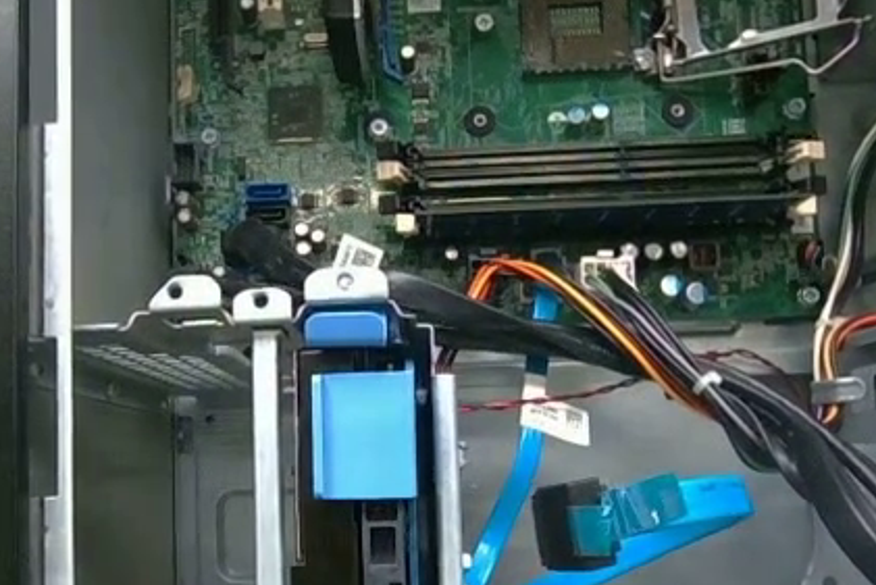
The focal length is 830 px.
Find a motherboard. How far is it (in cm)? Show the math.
Location: (419, 86)
Edges: (175, 112), (812, 112)
Apparent size = 812 - 175 = 637 px
Actual size ~ 24.3 cm
Depth = focal length * actual size / apparent size = 830 * 24.3 / 637 = 31.7 cm
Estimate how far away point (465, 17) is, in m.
0.320
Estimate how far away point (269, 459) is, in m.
0.174
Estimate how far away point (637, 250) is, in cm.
30.6
